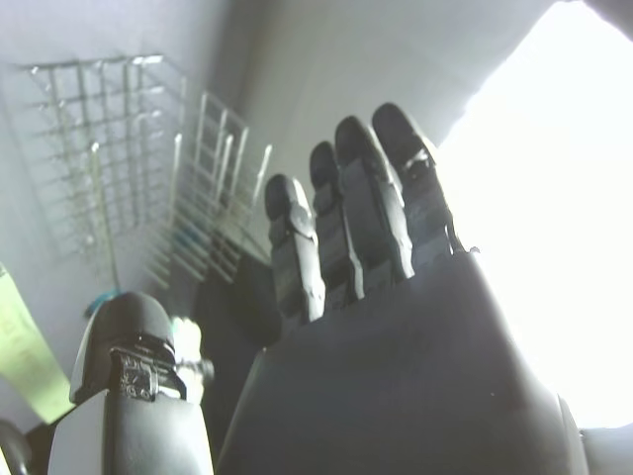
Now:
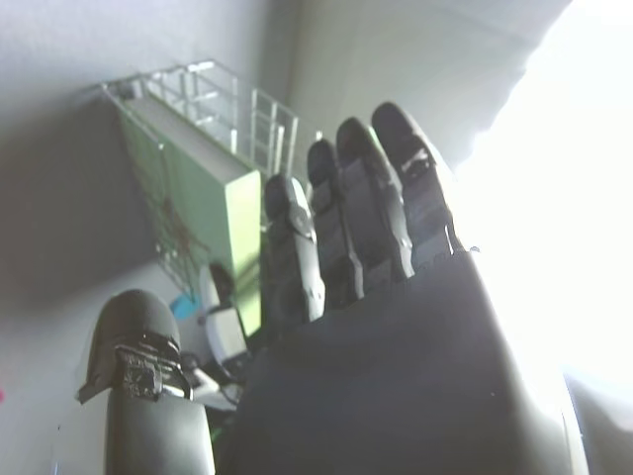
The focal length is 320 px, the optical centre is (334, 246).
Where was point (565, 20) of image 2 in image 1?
[501, 72]
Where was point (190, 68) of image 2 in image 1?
[135, 61]
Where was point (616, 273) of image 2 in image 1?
[530, 298]
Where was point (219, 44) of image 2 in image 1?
[170, 40]
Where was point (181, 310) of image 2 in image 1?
hidden
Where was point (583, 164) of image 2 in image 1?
[507, 201]
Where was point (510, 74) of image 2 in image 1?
[452, 113]
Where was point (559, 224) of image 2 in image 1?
[484, 251]
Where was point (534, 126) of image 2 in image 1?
[469, 162]
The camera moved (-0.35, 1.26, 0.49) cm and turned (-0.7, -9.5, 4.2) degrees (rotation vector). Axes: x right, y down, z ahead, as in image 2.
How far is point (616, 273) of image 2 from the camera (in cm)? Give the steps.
In image 1: (530, 298)
Lens distortion: small
Corrected for the turn = (530, 298) rotated by (0.7, 9.5, -4.2) degrees = (615, 282)
Shift in y = 282 - 273 = 9 px, too small to triangulate
Estimated depth ≈ 44.3 cm
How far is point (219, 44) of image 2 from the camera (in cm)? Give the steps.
In image 1: (170, 40)
Lens distortion: small
Corrected for the turn = (170, 40) rotated by (0.7, 9.5, -4.2) degrees = (218, 59)
Shift in y = 59 - 44 = 15 px
Pixels from centre = 59 - 246 = -187 px
Depth = (focal length · move down - pixels from centre · move ahead) / shift = (320 · 1.26 - (-187) · 0.49) / 15 = (403.2 - (-91.63)) / 15 = 494.83 / 15 = 33.0 cm
